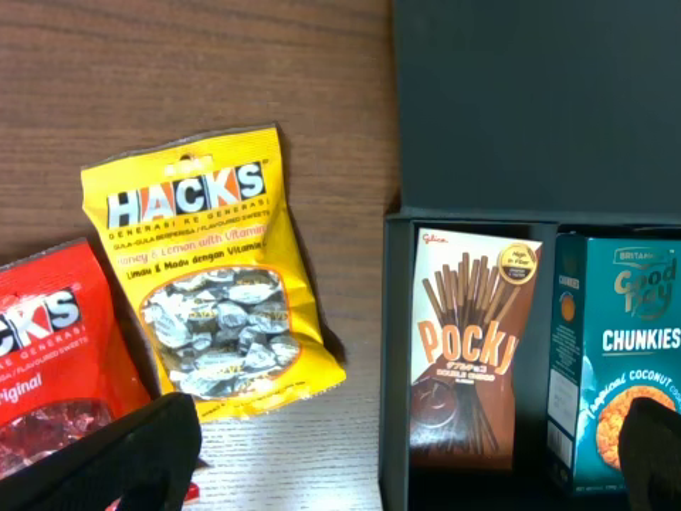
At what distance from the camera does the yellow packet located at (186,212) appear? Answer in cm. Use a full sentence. Along the camera's viewing axis, the yellow packet located at (186,212) is 25.8 cm out.
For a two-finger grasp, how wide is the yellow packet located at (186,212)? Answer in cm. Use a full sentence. The real width of the yellow packet located at (186,212) is roughly 9.6 cm.
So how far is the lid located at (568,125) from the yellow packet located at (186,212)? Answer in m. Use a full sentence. From the lid located at (568,125) to the yellow packet located at (186,212) it is 0.215 m.
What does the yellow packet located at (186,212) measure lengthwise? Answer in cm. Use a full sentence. Physically, the yellow packet located at (186,212) is about 16.6 cm in length.
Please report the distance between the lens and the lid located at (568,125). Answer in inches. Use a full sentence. Measured from the camera, the lid located at (568,125) is 9.7 in away.
